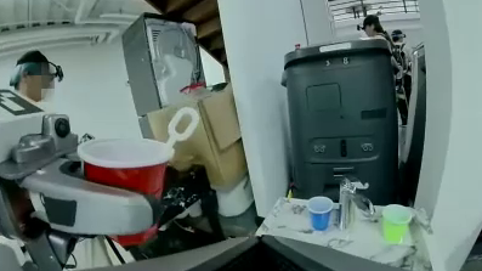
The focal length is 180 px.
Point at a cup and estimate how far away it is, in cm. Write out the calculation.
Location: (319, 205)
Endpoints: (320, 197), (320, 230)
Span in pixels = 230 − 197 = 33 px
True span ≈ 9.4 cm
Distance = focal length × true span / span in pixels = 180 × 9.4 / 33 = 51.3 cm
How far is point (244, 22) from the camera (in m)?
0.85
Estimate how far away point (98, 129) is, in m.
2.30
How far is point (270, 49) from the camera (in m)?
1.09
